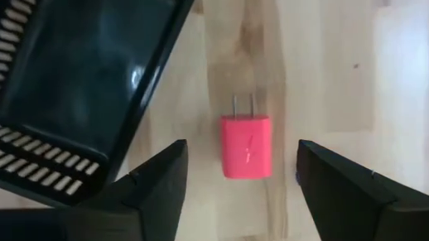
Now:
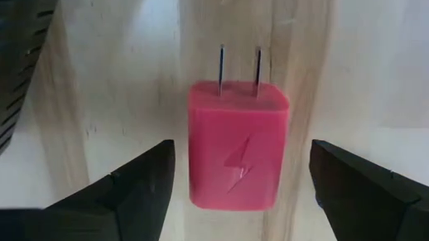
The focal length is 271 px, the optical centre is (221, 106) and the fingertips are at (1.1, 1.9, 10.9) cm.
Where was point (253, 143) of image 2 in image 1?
[254, 138]
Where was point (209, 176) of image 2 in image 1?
[233, 160]
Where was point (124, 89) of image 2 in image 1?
[179, 128]
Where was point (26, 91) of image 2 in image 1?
[131, 141]
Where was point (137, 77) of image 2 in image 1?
[187, 120]
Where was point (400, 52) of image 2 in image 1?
[324, 91]
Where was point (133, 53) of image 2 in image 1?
[184, 108]
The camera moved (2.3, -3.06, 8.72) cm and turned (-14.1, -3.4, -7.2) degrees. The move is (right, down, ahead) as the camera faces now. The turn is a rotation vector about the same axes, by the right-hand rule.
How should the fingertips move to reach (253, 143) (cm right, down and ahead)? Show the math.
Same point in image 1: (254, 138)
Lens distortion: small
With the camera's turn undone = (254, 138) rotated by (14.1, 3.4, 7.2) degrees = (270, 76)
Disparity in y = 76 - 143 = -67 px
Pixels from centre = 76 - 106 = -30 px
Depth = (focal length × move down - pixels from centre × move ahead) / disparity = (271 × (-3.06) - (-30) × 8.72) / (-67) = (-829.26 - (-261.6)) / (-67) = -567.66 / (-67) = 8.5 cm
Right of the camera = (x - centre x) × depth / focal length = (253 - 221) × 8.5 / 271 = 1.0 cm
Down from the camera = (y - centre y) × depth / focal length = (143 - 106) × 8.5 / 271 = 1.2 cm
Offset = (right, down, depth) - fingertips = (1.0, 1.2, 8.5) - (1.1, 1.9, 10.9) = (-0.1, -0.7, -2.4) cm
Between the fingers? maybe
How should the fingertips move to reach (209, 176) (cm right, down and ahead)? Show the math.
Same point in image 1: (233, 160)
Lens distortion: small
With the camera's turn undone = (233, 160) rotated by (14.1, 3.4, 7.2) degrees = (246, 95)
Disparity in y = 95 - 176 = -81 px
Pixels from centre = 95 - 106 = -11 px
Depth = (focal length × move down - pixels from centre × move ahead) / disparity = (271 × (-3.06) - (-11) × 8.72) / (-81) = (-829.26 - (-95.92)) / (-81) = -733.34 / (-81) = 9.1 cm
Right of the camera = (x - centre x) × depth / focal length = (209 - 221) × 9.1 / 271 = -0.4 cm
Down from the camera = (y - centre y) × depth / focal length = (176 - 106) × 9.1 / 271 = 2.4 cm
Offset = (right, down, depth) - fingertips = (-0.4, 2.4, 9.1) - (1.1, 1.9, 10.9) = (-1.5, 0.5, -1.8) cm
Between the fingers? yes
